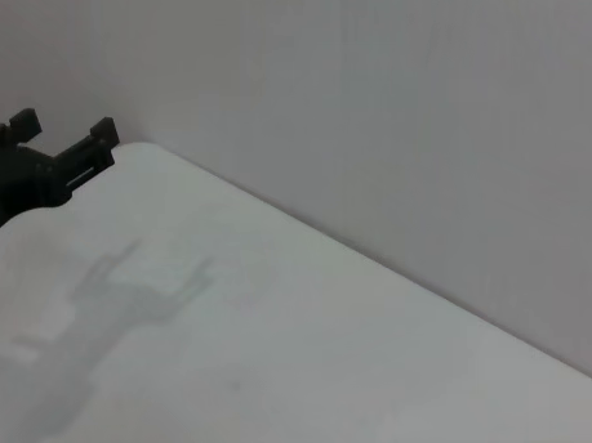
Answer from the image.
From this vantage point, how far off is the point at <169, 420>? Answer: about 51.5 centimeters
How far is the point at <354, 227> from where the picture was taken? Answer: about 63.2 centimeters
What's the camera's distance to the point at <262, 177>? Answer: about 68.4 centimeters
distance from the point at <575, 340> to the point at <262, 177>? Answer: about 29.8 centimeters
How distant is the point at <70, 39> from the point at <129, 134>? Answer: about 10.8 centimeters
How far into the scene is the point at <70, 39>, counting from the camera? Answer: about 78.9 centimeters
